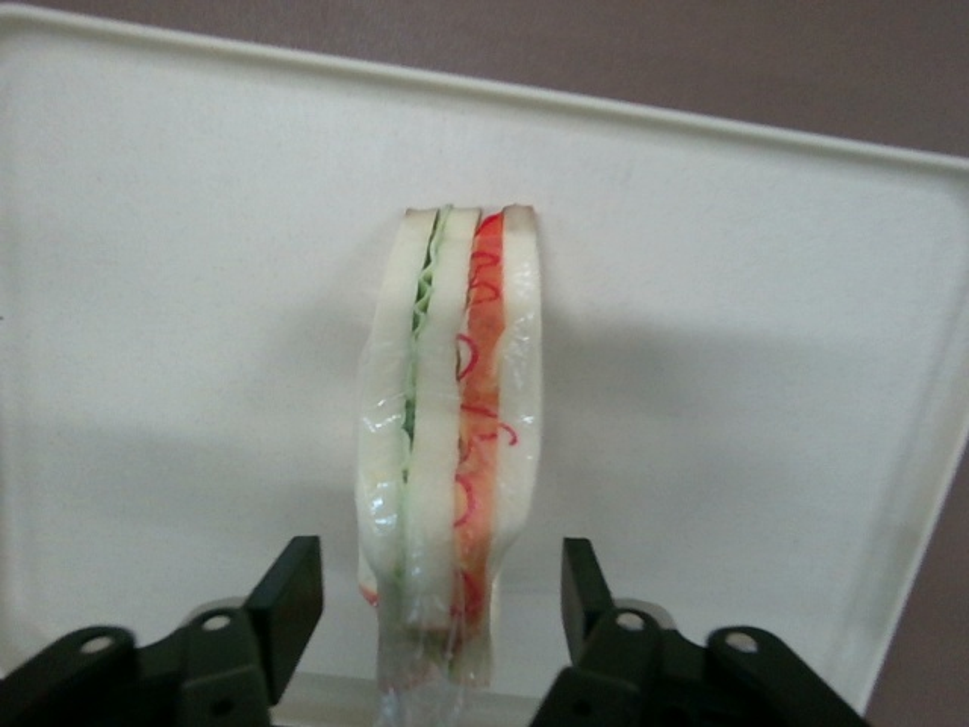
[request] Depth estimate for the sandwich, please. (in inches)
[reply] approx. 5.8 inches
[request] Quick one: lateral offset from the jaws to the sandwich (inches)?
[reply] right by 0.1 inches
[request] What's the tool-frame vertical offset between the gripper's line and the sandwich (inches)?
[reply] up by 1.5 inches
